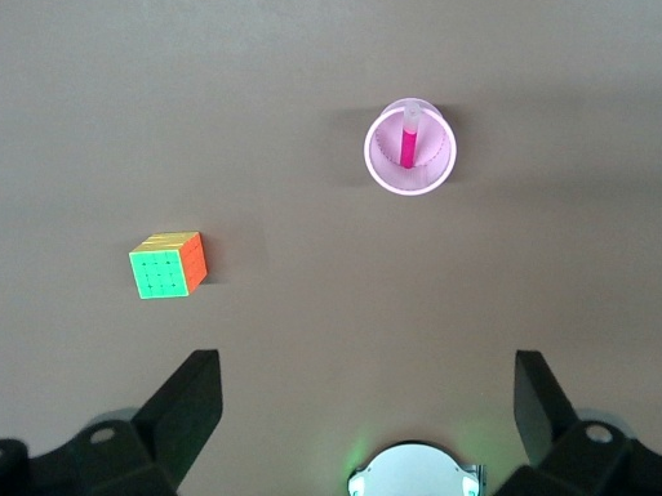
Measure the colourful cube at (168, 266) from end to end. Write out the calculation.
Actual size ≈ 7.9 cm
Edge pixels: (163, 234), (173, 296)
Apparent size = √((173 - 163)² + (296 - 234)²) = 63 px
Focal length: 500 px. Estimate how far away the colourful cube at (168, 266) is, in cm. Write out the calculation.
Distance = focal length · actual size / apparent size = 500 · 7.9 / 63 = 62.7 cm
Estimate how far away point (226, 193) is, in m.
0.61
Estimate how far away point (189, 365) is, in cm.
13.9
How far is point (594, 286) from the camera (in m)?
0.64
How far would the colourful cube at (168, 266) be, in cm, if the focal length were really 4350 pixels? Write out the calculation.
Distance = focal length · actual size / apparent size = 4350 · 7.9 / 63 = 545.5 cm
